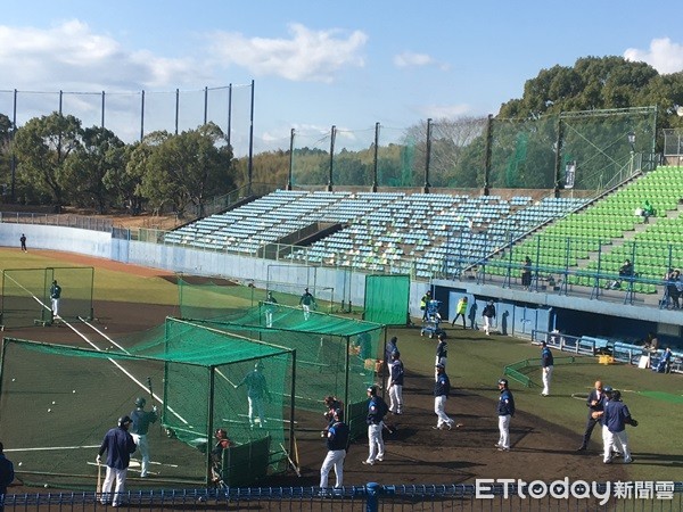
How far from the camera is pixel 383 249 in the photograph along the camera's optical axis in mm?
44531

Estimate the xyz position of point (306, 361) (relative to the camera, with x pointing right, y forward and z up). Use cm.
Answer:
(-89, 2006, -270)

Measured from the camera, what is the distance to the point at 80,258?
2346 inches

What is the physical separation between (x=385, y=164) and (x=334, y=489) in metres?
52.6

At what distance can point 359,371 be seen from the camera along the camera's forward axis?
765 inches

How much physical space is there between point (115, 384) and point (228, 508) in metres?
7.56

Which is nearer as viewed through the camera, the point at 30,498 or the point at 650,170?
the point at 30,498

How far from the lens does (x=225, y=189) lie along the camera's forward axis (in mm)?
72250

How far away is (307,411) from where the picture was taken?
18.3m

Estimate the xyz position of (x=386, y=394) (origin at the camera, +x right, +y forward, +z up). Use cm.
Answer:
(117, 2027, -359)

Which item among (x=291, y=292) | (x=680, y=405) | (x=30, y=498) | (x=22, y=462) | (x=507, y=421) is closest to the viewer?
(x=30, y=498)

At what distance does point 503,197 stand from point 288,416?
3389 centimetres

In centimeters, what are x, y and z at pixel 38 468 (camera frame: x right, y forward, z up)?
(-516, 1329, -361)

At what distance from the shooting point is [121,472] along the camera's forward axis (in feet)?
38.6

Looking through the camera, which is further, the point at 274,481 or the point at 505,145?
the point at 505,145

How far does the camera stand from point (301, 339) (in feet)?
64.9

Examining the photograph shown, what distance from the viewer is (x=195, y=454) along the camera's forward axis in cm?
1472

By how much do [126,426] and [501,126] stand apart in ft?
149

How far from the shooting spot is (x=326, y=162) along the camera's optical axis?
66.0m

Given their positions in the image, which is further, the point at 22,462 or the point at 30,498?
the point at 22,462

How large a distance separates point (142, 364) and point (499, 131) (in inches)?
1485

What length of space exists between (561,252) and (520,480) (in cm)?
2362

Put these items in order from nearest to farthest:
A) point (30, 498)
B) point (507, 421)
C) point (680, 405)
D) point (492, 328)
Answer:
point (30, 498) < point (507, 421) < point (680, 405) < point (492, 328)
